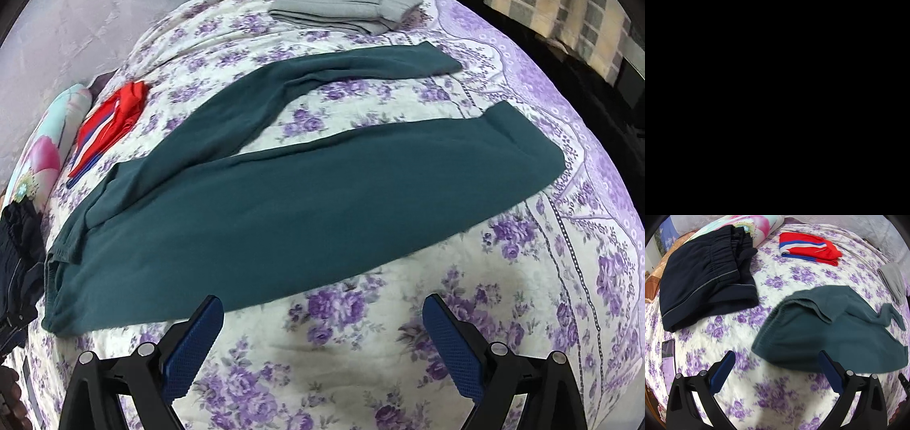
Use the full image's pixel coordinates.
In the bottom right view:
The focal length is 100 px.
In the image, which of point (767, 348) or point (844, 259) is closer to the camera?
point (767, 348)

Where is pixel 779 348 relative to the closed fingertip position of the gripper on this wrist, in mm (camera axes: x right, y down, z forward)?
(5, 7, 38)

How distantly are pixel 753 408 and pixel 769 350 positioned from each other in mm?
114

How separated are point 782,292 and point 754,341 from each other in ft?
0.390

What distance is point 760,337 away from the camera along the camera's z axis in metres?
0.165

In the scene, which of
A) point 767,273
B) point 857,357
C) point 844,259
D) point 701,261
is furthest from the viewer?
point 844,259

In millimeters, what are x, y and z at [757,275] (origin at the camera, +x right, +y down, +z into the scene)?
(-47, -120, 227)

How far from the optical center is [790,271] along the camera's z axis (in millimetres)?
242

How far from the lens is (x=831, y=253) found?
26.9 cm

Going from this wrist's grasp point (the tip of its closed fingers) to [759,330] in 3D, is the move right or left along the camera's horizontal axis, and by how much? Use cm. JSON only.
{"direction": "left", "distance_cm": 2.8}

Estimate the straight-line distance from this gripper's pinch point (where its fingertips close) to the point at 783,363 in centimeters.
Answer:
4.4

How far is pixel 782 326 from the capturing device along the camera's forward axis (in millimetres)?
184

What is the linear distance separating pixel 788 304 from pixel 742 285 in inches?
3.61

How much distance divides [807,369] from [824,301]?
0.425 ft

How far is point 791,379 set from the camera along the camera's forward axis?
0.153 metres

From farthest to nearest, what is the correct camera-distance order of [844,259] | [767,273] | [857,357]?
1. [844,259]
2. [767,273]
3. [857,357]

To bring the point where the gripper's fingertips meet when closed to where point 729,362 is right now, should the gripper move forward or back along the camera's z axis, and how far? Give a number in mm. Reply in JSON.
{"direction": "back", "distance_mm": 36}

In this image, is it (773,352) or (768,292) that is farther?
(768,292)

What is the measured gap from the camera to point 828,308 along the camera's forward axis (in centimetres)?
17.8

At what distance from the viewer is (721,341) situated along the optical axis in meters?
0.163

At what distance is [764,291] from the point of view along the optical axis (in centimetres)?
21.3

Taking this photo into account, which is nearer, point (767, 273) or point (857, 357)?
point (857, 357)

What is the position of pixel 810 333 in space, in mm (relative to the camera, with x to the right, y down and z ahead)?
(61, 18, 179)

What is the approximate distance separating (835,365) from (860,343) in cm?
15.9

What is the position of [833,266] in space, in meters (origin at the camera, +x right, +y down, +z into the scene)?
(0.193, -0.196, 0.271)

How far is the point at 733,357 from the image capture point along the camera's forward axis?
4.10 inches

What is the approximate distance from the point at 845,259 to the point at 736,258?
1.415 feet
